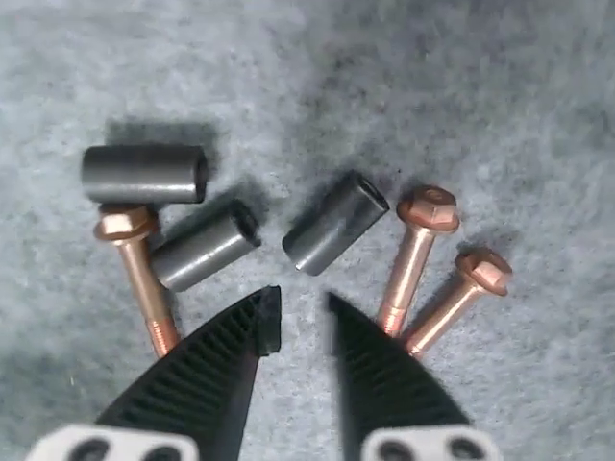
Input: Depth of the point at 519,300 from the viewer? Tell me briefly.
Output: The point at 519,300 sits 6.8 inches from the camera.
Input: Please estimate how far the point at 553,324 lies from the paired bolts seen at 418,251. Use a full sentence.
Output: The point at 553,324 and the paired bolts seen at 418,251 are 2.9 inches apart.
Input: how much behind the point at 597,221 is the point at 15,368
Use a full sentence.
Output: Relative to the point at 597,221, the point at 15,368 is further back by 1.1 inches.
Input: I want to know how far the paired bolts seen at 418,251 is from the camera. Use a full sentence.
Output: Seen from the camera, the paired bolts seen at 418,251 lie at a depth of 5.9 inches.
Input: The point at 465,226 from the point at 307,34, distance? Use a full sentence.
Output: The actual distance between the point at 465,226 and the point at 307,34 is close to 3.4 inches.
